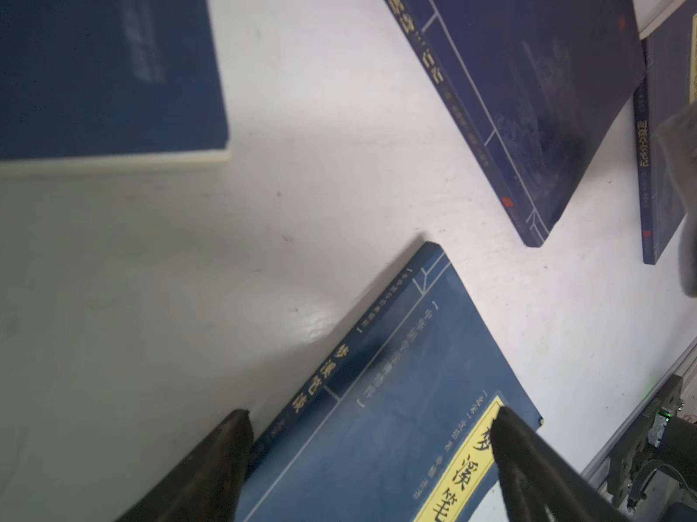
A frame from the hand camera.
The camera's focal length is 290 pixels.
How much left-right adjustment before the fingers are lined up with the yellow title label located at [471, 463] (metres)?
0.052 m to the right

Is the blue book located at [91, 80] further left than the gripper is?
yes

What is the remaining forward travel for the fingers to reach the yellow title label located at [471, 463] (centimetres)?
3.1 cm

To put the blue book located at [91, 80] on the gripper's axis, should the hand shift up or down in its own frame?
up

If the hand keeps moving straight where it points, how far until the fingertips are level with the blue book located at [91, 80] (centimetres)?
0.7 cm

